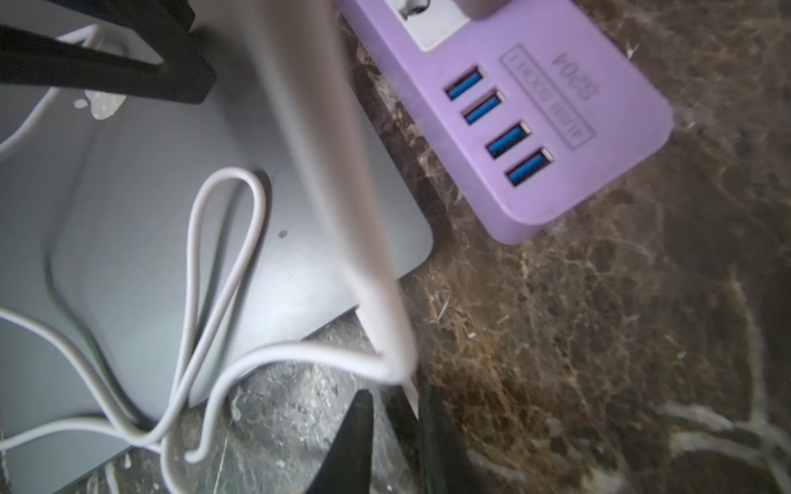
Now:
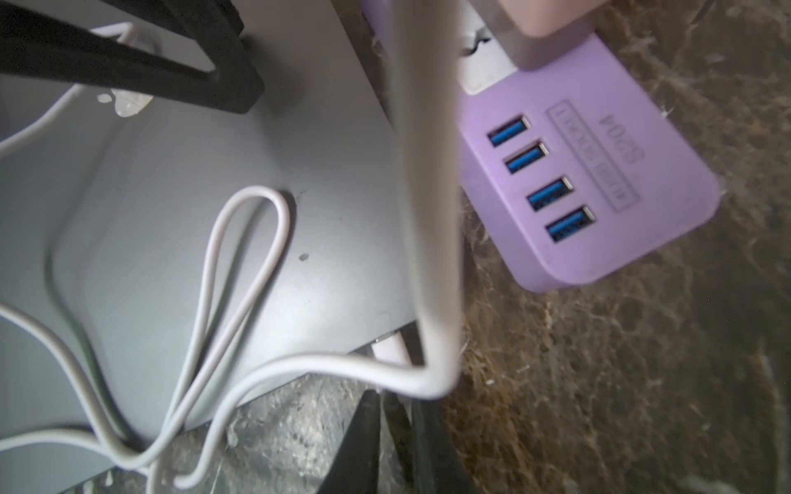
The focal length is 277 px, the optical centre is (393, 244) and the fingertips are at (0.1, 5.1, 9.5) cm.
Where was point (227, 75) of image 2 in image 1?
[175, 66]
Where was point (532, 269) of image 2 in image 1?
[497, 216]
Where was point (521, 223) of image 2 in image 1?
[480, 172]
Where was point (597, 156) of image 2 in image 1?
[551, 96]
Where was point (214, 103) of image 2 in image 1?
[168, 95]
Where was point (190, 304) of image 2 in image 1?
[180, 289]
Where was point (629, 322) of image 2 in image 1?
[603, 263]
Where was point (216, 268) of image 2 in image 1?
[200, 252]
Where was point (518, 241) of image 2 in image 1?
[481, 190]
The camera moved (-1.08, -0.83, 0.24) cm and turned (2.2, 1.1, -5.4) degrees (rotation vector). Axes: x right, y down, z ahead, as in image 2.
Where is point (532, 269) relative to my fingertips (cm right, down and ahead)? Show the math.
Same point in image 1: (497, 216)
Lens distortion: small
Without the rotation = (497, 216) rotated by (-2.2, -1.1, 5.4) degrees = (492, 236)
Disparity in x = 492 - 532 = -40 px
Pixels from centre = 492 - 393 = 99 px
Depth = (focal length * move right - pixels from centre * move ahead) / disparity = (277 * (-1.08) - 99 * 0.24) / (-40) = (-299.16 - 23.76) / (-40) = -322.92 / (-40) = 8.1 cm
Right of the camera = (x - centre x) * depth / focal length = (532 - 393) * 8.1 / 277 = 4.1 cm
Down from the camera = (y - centre y) * depth / focal length = (269 - 244) * 8.1 / 277 = 0.7 cm
Offset = (right, down, depth) - fingertips = (4.1, 0.7, 8.1) - (0.1, 5.1, 9.5) = (4.0, -4.4, -1.4) cm
Between the fingers? no
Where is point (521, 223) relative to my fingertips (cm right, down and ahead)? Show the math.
Same point in image 1: (480, 172)
Lens distortion: small
Without the rotation = (480, 172) rotated by (-2.2, -1.1, 5.4) degrees = (479, 192)
Disparity in x = 479 - 521 = -42 px
Pixels from centre = 479 - 393 = 86 px
Depth = (focal length * move right - pixels from centre * move ahead) / disparity = (277 * (-1.08) - 86 * 0.24) / (-42) = (-299.16 - 20.64) / (-42) = -319.8 / (-42) = 7.6 cm
Right of the camera = (x - centre x) * depth / focal length = (521 - 393) * 7.6 / 277 = 3.5 cm
Down from the camera = (y - centre y) * depth / focal length = (223 - 244) * 7.6 / 277 = -0.6 cm
Offset = (right, down, depth) - fingertips = (3.5, -0.6, 7.6) - (0.1, 5.1, 9.5) = (3.4, -5.7, -1.9) cm
Between the fingers? no
